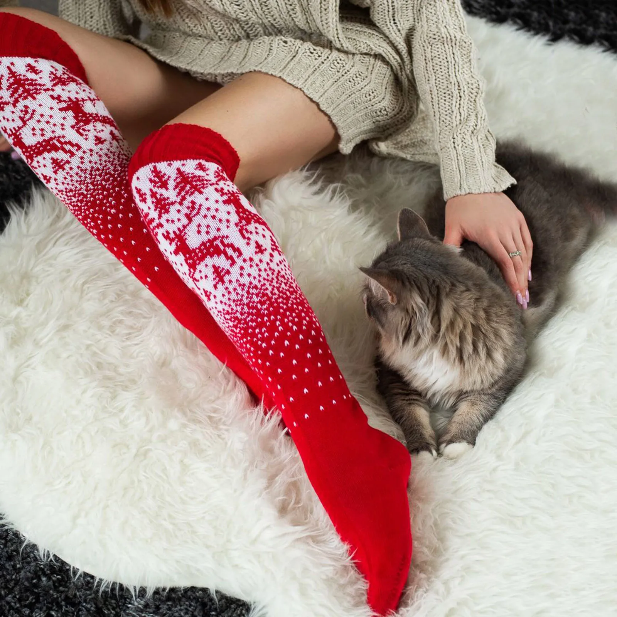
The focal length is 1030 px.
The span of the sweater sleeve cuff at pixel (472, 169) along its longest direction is 0.094 m.
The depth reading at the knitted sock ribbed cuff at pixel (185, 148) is 1.133 m.
